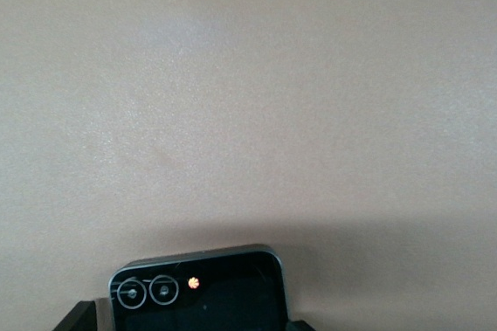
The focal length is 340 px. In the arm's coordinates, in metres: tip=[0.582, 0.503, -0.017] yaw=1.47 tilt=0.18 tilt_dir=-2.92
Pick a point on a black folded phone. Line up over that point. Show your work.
Black folded phone: at (201, 323)
Spot straight below the gripper: (198, 312)
Error right in the picture: about 0.004 m
Error up in the picture: about 0.001 m
Picture right, in the arm's axes = (cos(yaw), sin(yaw)) = (cos(1.47), sin(1.47)) = (0.101, 0.995)
Picture up, in the arm's axes = (-sin(yaw), cos(yaw)) = (-0.995, 0.101)
Move = error right * picture right + error up * picture up = 0.004 * (0.101, 0.995) + 0.001 * (-0.995, 0.101) = (-0.001, 0.004) m
Target = tip + move = (0.582, 0.503) + (-0.001, 0.004) = (0.581, 0.507) m
Distance to move = sqrt((-0.001)^2 + 0.004^2) = 0.004 m
Already lined up (within 0.02 m)? 0.004 < 0.02, so yes
